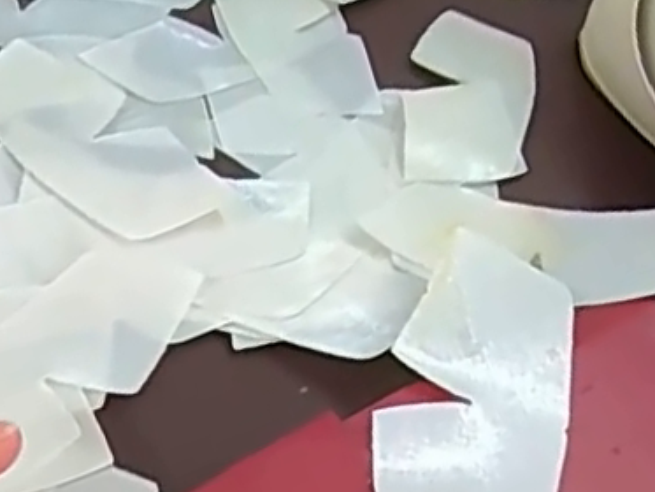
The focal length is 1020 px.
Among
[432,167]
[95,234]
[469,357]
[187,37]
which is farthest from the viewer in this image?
[187,37]

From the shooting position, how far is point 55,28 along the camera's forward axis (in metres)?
0.482

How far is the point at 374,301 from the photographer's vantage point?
37.8 cm

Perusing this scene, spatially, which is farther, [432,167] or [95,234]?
[432,167]

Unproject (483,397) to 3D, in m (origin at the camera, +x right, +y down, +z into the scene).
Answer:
(0.050, 0.049, 0.326)

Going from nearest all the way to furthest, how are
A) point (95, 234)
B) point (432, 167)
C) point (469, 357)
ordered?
point (469, 357) < point (95, 234) < point (432, 167)

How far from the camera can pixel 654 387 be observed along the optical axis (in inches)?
13.38

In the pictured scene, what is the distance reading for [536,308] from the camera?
0.358m

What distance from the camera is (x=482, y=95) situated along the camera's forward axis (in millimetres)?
475

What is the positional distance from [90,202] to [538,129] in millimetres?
202

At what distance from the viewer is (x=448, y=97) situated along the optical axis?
47.3 centimetres

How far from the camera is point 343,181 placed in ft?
1.413

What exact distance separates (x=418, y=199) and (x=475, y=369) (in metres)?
0.110

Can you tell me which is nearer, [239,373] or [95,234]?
[239,373]

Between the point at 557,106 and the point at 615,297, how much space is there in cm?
14.0

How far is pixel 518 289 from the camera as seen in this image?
0.364m

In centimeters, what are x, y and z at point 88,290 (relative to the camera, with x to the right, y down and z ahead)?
(-8.8, 1.7, 37.4)

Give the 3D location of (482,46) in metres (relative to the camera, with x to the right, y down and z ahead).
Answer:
(0.075, -0.097, 0.507)

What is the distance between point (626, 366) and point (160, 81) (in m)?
0.241

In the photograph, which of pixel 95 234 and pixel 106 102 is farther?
pixel 106 102

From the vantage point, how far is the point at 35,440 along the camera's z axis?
32.2cm

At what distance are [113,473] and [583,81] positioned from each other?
1.017 ft

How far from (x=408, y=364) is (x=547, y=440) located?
0.051 meters
